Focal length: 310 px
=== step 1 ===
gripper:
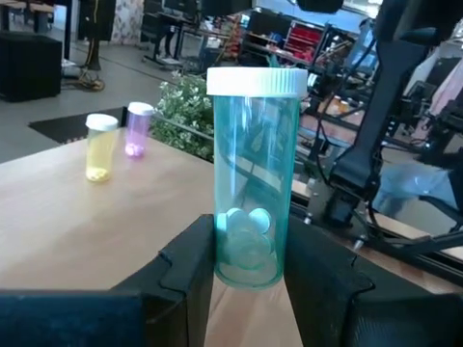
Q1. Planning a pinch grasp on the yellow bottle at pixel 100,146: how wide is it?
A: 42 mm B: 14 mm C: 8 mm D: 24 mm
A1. D: 24 mm

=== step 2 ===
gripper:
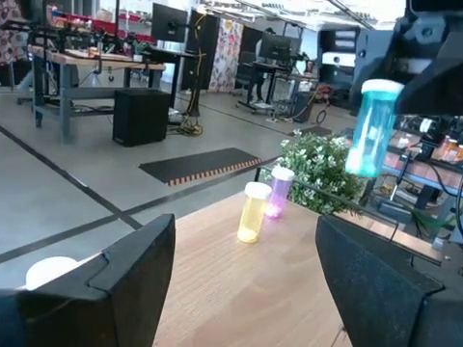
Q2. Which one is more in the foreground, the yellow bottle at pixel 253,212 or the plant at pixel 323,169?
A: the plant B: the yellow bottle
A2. B: the yellow bottle

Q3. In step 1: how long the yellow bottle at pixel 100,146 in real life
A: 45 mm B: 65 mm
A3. B: 65 mm

